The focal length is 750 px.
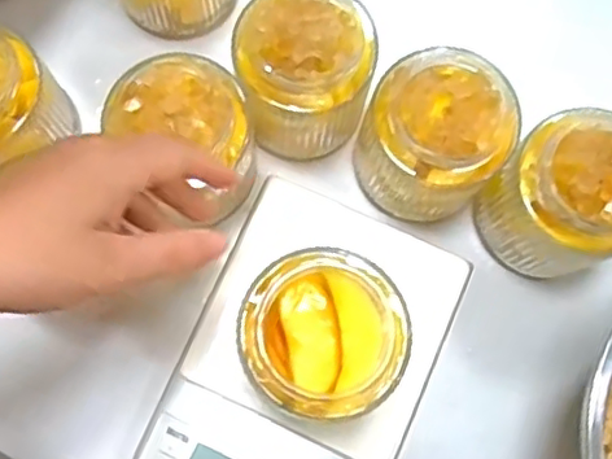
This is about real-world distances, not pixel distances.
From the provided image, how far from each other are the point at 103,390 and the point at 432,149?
259 mm

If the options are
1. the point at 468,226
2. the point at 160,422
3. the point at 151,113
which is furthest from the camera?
the point at 468,226

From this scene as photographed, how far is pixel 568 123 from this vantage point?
1.407 ft

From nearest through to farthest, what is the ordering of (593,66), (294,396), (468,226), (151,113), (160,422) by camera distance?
1. (294,396)
2. (151,113)
3. (160,422)
4. (468,226)
5. (593,66)

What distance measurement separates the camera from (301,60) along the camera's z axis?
1.384ft

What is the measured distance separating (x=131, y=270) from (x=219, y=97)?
0.16 metres

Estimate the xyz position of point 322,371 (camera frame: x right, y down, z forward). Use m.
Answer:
(0.008, 0.070, 0.369)

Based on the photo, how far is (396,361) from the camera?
37.1 cm

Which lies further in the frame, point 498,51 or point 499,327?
point 498,51

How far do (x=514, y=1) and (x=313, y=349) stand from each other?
0.41m

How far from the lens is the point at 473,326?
1.677 feet

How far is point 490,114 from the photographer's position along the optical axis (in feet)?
1.41

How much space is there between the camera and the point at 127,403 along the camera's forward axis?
483mm

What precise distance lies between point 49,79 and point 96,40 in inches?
2.49

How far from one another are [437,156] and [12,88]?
244 millimetres

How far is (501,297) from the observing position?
0.51 m

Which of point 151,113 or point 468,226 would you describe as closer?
point 151,113

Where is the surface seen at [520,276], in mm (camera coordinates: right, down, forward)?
(144, 32, 509)

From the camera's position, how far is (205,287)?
0.49 m

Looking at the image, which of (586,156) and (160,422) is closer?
(586,156)

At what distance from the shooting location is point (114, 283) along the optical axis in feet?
0.96

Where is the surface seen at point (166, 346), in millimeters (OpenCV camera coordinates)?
(-92, 77, 490)

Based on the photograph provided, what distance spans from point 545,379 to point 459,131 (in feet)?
0.60
